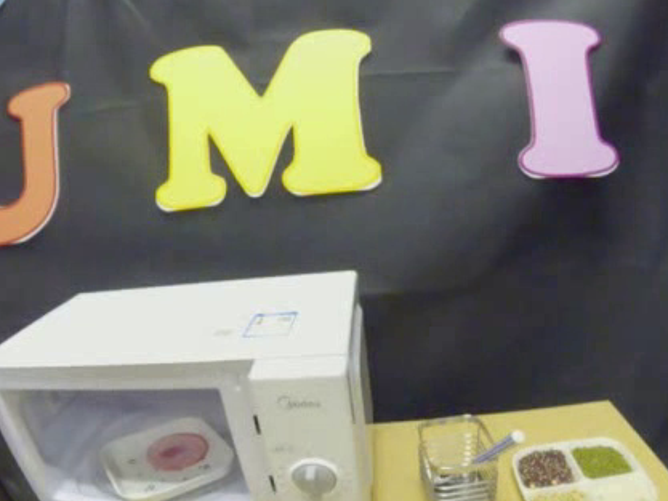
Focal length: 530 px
From the viewpoint of this photo, pixel column 127, row 159 is 76.6 cm away.
The camera is separated from pixel column 346, row 104 by 77.3 cm.
The depth of the microwave near column 202, row 410 is 66.3 cm.
